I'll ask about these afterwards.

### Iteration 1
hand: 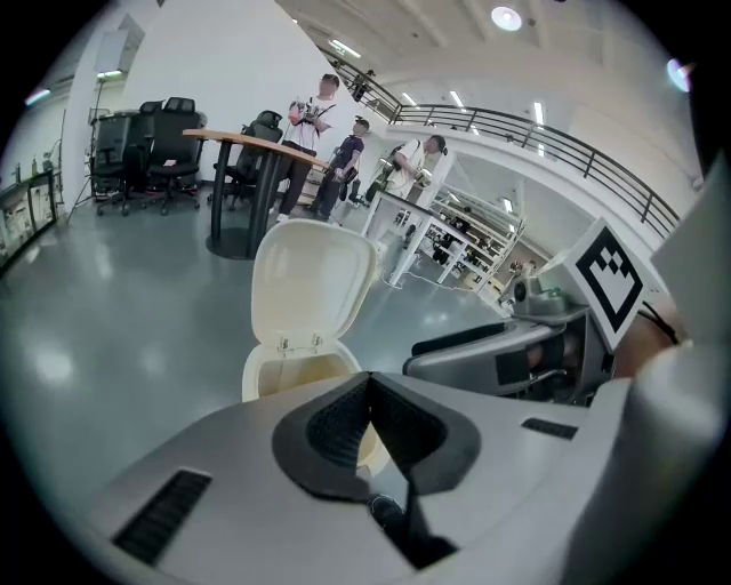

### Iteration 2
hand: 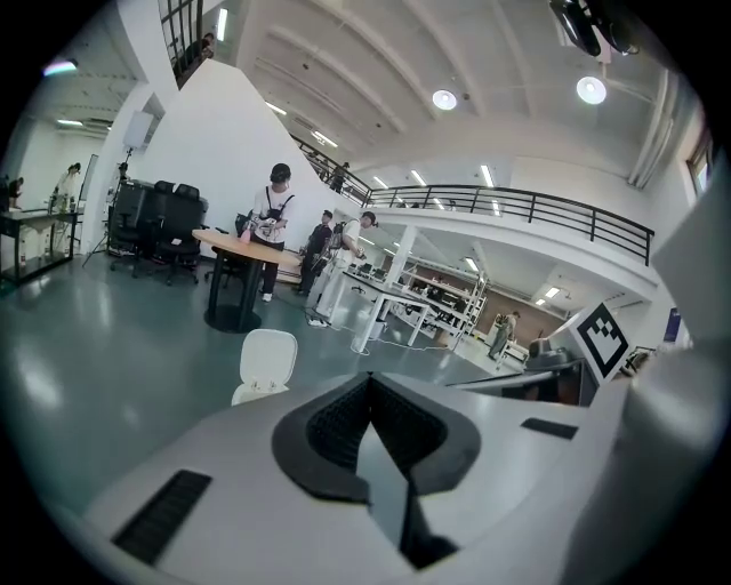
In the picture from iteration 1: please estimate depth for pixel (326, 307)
0.31 m
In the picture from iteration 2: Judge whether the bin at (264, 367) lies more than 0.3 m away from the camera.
Yep
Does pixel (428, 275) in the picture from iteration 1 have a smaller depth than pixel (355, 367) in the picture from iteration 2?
Nope
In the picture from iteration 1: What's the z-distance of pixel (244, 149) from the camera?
1.22 m
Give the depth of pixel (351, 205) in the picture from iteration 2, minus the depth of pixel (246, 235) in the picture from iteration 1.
3.75 m
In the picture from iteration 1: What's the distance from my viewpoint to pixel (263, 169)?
0.77 m
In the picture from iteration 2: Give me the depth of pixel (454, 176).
5.18 m
